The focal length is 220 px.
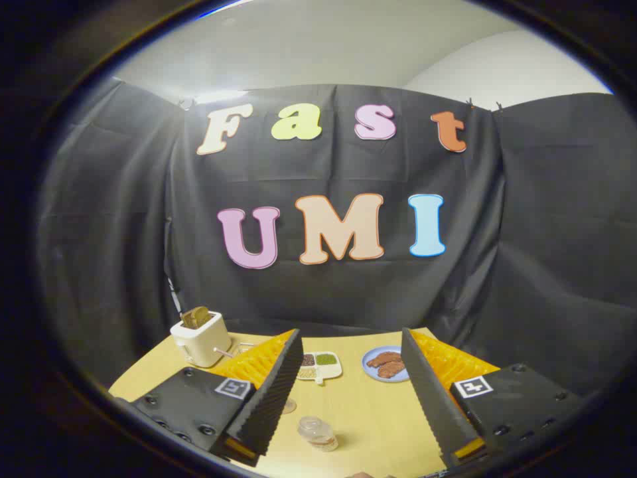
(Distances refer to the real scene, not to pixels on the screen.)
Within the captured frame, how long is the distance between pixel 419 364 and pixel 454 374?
0.072 feet

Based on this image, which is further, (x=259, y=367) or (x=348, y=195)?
(x=348, y=195)

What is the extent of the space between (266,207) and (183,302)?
0.806 meters

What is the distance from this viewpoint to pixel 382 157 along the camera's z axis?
0.846 metres

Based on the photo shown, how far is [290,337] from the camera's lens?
0.129m

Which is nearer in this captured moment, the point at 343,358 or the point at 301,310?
the point at 343,358

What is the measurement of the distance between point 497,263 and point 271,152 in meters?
1.184

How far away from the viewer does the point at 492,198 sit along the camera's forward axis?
0.745 m

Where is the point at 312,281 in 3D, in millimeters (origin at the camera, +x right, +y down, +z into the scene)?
(-28, 210, 923)

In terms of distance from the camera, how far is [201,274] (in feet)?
3.337

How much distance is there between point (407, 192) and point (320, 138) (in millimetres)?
473

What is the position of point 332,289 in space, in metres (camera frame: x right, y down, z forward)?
(0.057, 0.250, 0.913)

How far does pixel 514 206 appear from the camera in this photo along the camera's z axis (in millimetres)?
640

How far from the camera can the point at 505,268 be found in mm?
678

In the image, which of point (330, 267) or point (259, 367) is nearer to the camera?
point (259, 367)

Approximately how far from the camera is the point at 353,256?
0.890 m

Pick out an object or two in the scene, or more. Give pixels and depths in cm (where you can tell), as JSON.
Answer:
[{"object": "wooden table", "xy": [367, 419]}, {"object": "white divided dish", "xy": [318, 370], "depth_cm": 56.9}, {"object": "small clear bottle", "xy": [317, 431]}, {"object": "cream toaster", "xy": [200, 338], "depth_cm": 57.6}, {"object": "blue plate", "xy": [373, 374], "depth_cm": 52.4}]

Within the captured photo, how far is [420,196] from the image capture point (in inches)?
32.77
